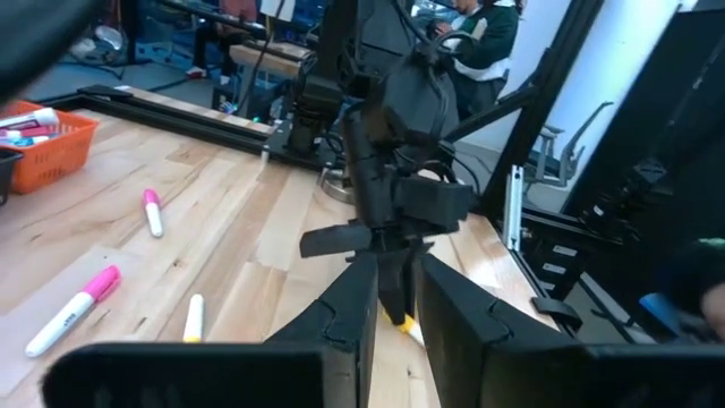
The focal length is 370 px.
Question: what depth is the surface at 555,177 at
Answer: I'd say 301.7cm.

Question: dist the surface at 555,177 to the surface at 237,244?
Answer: I'd say 314.8cm.

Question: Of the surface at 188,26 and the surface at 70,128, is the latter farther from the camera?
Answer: No

